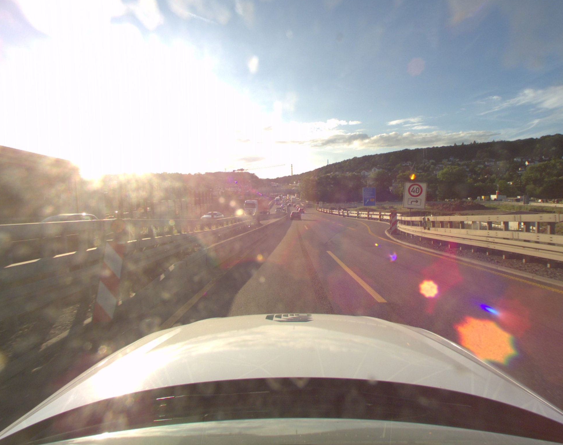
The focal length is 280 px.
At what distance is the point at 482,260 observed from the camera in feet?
26.7

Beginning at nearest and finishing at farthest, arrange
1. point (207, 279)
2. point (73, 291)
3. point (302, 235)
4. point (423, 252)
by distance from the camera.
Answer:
point (73, 291), point (207, 279), point (423, 252), point (302, 235)

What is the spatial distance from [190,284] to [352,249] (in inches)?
286

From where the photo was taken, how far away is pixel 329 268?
7.62 metres

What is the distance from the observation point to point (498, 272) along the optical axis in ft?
22.5

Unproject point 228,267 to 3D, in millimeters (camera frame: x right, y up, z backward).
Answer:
(-1462, -1238, -7920)

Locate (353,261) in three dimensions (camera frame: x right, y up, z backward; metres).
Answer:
(2.21, -1.17, -8.57)

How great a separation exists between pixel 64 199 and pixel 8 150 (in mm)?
6852

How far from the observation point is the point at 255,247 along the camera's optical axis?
12.3 metres

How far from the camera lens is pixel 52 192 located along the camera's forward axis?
2544cm

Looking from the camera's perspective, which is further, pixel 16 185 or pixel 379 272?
pixel 16 185

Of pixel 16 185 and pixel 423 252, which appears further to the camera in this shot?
pixel 16 185

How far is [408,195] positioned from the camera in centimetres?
1681

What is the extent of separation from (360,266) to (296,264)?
5.89ft

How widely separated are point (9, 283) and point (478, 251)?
11.6 m

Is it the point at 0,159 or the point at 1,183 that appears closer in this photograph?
the point at 0,159

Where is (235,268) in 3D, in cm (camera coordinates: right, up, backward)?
(-125, -124, -782)

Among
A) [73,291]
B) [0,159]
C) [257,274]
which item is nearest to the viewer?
[73,291]

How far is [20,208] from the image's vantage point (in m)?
24.3

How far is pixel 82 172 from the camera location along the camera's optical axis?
2693cm

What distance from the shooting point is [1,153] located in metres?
19.4

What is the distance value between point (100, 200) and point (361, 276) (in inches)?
1308

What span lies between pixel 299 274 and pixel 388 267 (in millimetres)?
2601
